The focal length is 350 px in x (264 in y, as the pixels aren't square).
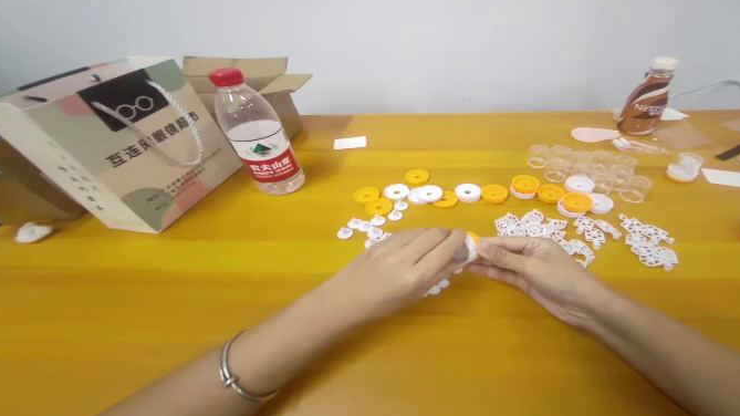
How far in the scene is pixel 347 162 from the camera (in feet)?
1.859

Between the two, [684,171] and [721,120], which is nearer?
[684,171]

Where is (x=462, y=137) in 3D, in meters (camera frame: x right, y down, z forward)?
(0.156, -0.154, 0.565)

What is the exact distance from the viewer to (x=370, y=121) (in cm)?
64.6

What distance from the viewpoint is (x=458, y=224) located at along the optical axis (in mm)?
429

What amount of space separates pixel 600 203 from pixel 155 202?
543 mm

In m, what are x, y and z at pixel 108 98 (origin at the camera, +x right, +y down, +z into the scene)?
(-0.264, -0.151, 0.381)

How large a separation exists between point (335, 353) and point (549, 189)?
32.7 cm

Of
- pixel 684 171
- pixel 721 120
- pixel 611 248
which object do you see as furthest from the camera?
pixel 721 120

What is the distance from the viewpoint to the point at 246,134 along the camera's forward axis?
0.435 meters

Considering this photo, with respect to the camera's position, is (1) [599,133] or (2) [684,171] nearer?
(2) [684,171]

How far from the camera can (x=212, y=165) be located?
1.764ft

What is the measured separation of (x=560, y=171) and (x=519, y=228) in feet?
0.497

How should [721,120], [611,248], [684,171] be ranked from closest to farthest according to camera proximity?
[611,248] → [684,171] → [721,120]

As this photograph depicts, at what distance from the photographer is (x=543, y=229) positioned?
15.36 inches

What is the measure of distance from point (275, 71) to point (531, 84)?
0.881 m

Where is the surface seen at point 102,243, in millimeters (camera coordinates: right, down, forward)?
(-311, 45, 504)

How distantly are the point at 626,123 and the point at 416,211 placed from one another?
0.416 m

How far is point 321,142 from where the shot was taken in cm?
62.2

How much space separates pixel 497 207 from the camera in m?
0.436

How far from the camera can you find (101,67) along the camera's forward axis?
428 mm

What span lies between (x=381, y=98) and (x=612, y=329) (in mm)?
1237
